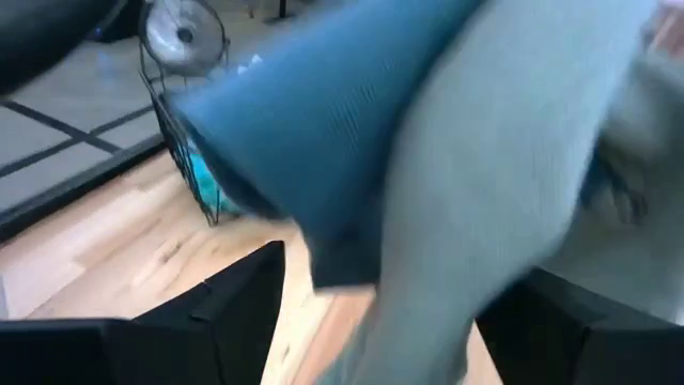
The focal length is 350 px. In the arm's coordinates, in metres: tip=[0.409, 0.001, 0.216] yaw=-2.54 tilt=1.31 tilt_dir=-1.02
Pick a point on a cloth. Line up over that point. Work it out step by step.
Cloth: pixel (502, 126)
Spot straight below the gripper: (376, 256)
Gap right in the image ≈ 0.011 m
Gap up in the image ≈ -0.016 m, after correcting for the viewing angle (in raw pixels, the point is above the landing spot)
Image right, in the arm's axes = (cos(yaw), sin(yaw)) = (cos(-2.54), sin(-2.54)) = (-0.824, -0.566)
Image up, in the arm's axes = (-sin(yaw), cos(yaw)) = (0.566, -0.824)
Move = gap right × image right + gap up × image up = 0.011 × (-0.824, -0.566) + (-0.016) × (0.566, -0.824) = (-0.018, 0.007) m
Goal = tip + move = (0.409, 0.001) + (-0.018, 0.007) = (0.391, 0.008) m
Length of the move = √((-0.018)² + 0.007²) = 0.019 m
Lined up before moving (within 0.02 m)? 0.019 < 0.02, so yes
